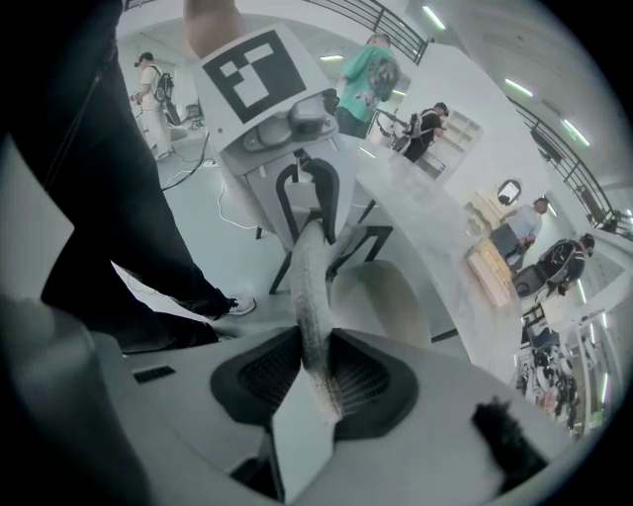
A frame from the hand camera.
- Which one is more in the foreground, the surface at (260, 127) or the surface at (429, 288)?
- The nearer to the camera, of the surface at (260, 127) and the surface at (429, 288), is the surface at (260, 127).
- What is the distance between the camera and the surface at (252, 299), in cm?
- From the viewpoint of this photo, the surface at (252, 299) is 81 cm away.
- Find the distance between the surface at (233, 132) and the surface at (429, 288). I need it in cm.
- The vector from the surface at (233, 132) to the surface at (429, 288) has a length of 173 cm.
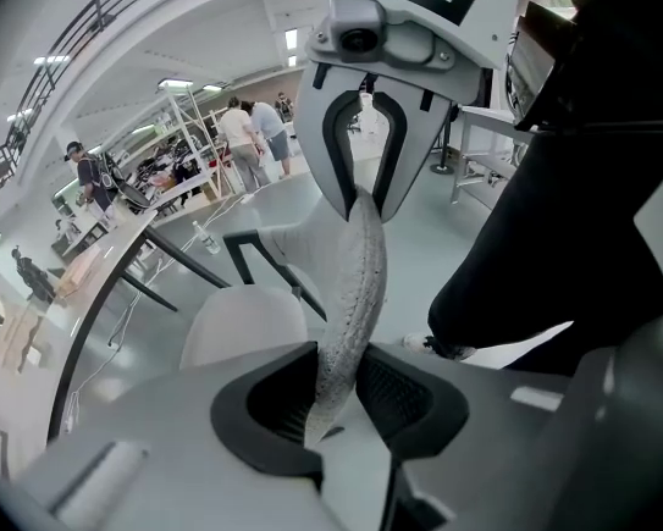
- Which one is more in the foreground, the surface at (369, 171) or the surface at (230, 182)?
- The nearer to the camera, of the surface at (369, 171) and the surface at (230, 182), is the surface at (369, 171).
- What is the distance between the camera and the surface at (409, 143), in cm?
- From the viewpoint of this photo, the surface at (409, 143) is 10 cm away.
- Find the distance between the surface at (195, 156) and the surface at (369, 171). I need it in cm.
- The vector from the surface at (195, 156) to the surface at (369, 171) has a length of 231 cm.
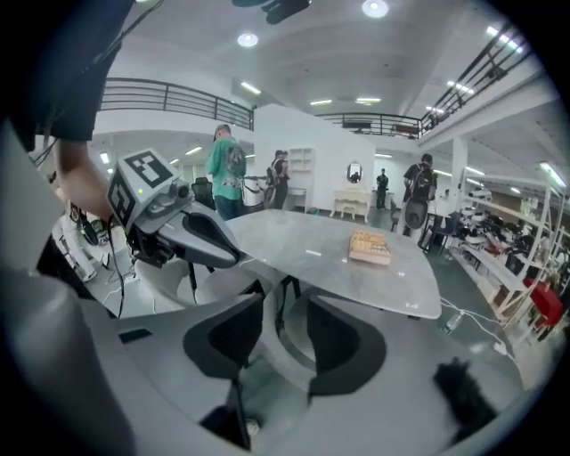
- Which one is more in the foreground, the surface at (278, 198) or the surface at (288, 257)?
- The nearer to the camera, of the surface at (278, 198) and the surface at (288, 257), is the surface at (288, 257).
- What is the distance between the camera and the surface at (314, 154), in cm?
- From the viewpoint of this photo, the surface at (314, 154) is 350 cm away.
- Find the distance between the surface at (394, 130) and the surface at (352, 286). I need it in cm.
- The vector from the surface at (394, 130) to the surface at (352, 286) has a length of 588 cm.
